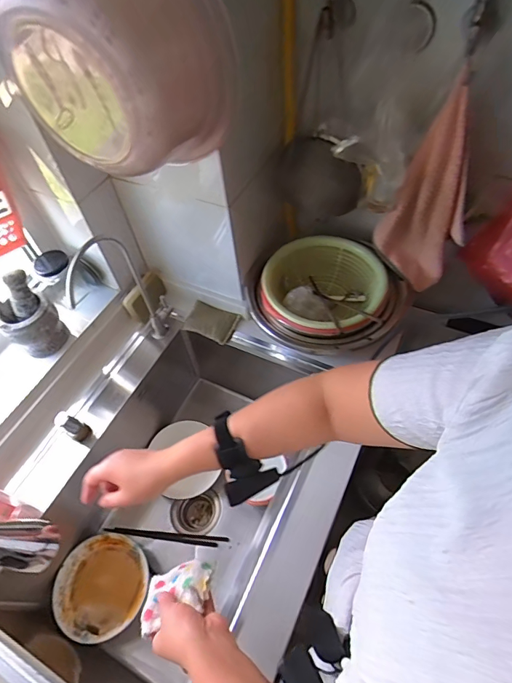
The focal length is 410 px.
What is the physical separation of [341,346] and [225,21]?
50.6cm

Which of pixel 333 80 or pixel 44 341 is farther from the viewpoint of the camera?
pixel 44 341

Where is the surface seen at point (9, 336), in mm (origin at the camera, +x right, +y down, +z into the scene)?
(-455, -9, 753)

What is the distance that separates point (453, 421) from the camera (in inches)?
11.10

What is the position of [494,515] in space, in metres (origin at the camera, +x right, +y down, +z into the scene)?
(0.142, 0.103, 0.243)

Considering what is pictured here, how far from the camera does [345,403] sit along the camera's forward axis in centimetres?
44.3

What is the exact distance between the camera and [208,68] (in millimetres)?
481

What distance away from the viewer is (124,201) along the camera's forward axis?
822mm

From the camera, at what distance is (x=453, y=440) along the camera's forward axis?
0.921 feet

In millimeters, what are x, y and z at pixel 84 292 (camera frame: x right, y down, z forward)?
(-383, -110, 911)

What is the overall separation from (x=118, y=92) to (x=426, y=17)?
47.4 cm

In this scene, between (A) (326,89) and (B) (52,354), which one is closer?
(A) (326,89)

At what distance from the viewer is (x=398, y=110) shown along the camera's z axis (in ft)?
2.250

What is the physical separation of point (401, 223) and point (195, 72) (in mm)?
449

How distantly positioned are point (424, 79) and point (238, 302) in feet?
1.697

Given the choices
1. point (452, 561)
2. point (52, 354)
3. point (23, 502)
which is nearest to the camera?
point (452, 561)

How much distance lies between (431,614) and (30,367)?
0.821 meters

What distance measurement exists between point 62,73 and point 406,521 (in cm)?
55.7

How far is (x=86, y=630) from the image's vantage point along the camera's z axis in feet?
2.447

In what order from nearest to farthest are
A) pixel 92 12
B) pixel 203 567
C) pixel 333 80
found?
pixel 92 12 → pixel 203 567 → pixel 333 80

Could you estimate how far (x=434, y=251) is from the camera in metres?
0.776

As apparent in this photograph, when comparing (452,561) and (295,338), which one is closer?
(452,561)

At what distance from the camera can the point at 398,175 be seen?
68.4 centimetres
